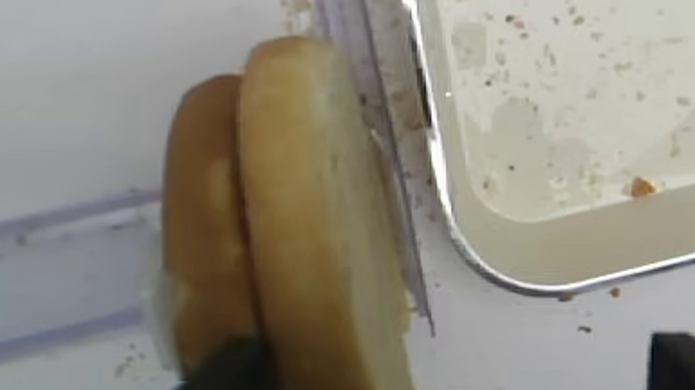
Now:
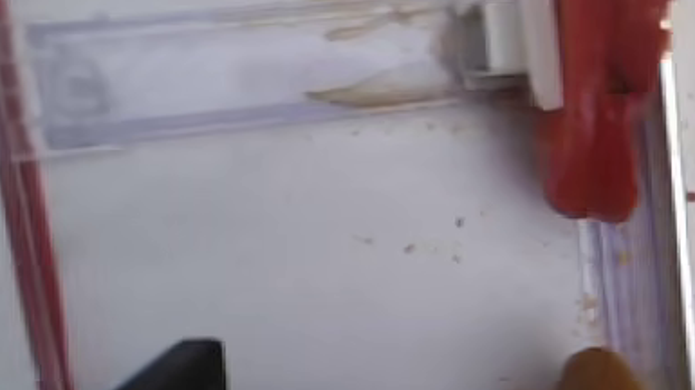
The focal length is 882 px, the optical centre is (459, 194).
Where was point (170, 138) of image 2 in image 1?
out of view
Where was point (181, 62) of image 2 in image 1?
out of view
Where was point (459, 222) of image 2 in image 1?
out of view
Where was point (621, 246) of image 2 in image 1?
out of view
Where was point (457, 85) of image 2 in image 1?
out of view
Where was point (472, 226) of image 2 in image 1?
out of view
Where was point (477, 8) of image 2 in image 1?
out of view
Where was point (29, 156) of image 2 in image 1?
out of view
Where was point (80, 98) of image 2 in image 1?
out of view
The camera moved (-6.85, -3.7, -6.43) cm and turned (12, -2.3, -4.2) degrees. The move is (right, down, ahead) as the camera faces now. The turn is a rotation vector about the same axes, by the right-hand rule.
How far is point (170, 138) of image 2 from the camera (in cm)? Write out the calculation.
Same point in image 1: out of view, so can't triangulate
Estimated depth ≈ 25.4 cm
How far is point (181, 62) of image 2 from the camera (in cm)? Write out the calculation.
Same point in image 1: out of view, so can't triangulate
Estimated depth ≈ 25.2 cm
